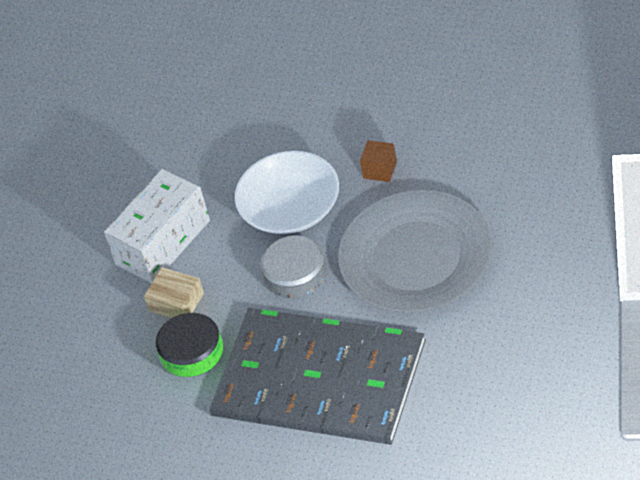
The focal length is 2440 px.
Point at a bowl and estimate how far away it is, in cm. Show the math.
Position in the image: (287, 192)
Opposite edges: (235, 192), (337, 192)
Size in the image = 337 − 235 = 102 px
Actual size ≈ 14.0 cm
Distance = focal length × actual size ÷ size in the image = 2440 × 14.0 ÷ 102 = 334.9 cm
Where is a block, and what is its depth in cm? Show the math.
Position in the image: (173, 293)
Opposite edges: (149, 287), (197, 301)
Size in the image = √((197 − 149)² + (301 − 287)²) = 50 px
Actual size ≈ 6.6 cm
Distance = focal length × actual size ÷ size in the image = 2440 × 6.6 ÷ 50 = 322.1 cm
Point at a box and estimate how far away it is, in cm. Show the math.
Position in the image: (157, 225)
Opposite edges: (120, 266), (195, 185)
Size in the image = √((195 − 120)² + (266 − 185)²) = 110 px
Actual size ≈ 15.1 cm
Distance = focal length × actual size ÷ size in the image = 2440 × 15.1 ÷ 110 = 334.9 cm
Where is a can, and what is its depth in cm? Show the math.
Position in the image: (293, 266)
Opposite edges: (263, 275), (324, 257)
Size in the image = √((324 − 263)² + (275 − 257)²) = 64 px
Actual size ≈ 8.5 cm
Distance = focal length × actual size ÷ size in the image = 2440 × 8.5 ÷ 64 = 324.1 cm
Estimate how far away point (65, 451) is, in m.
3.130
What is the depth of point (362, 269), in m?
3.229
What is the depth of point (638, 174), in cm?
306.8
